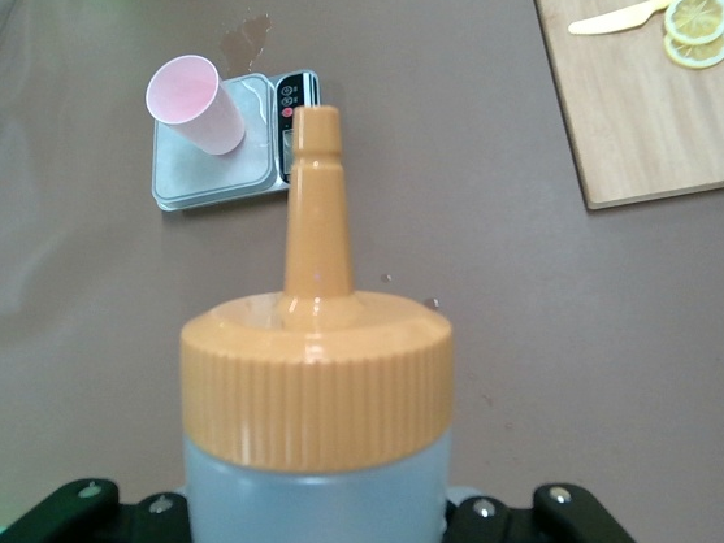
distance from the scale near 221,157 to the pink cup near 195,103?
6.9 centimetres
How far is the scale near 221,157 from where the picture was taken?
55.9 centimetres
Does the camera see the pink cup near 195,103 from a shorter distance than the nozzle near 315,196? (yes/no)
no
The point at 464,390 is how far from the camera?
46.8 centimetres
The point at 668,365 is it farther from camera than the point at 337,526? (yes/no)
yes
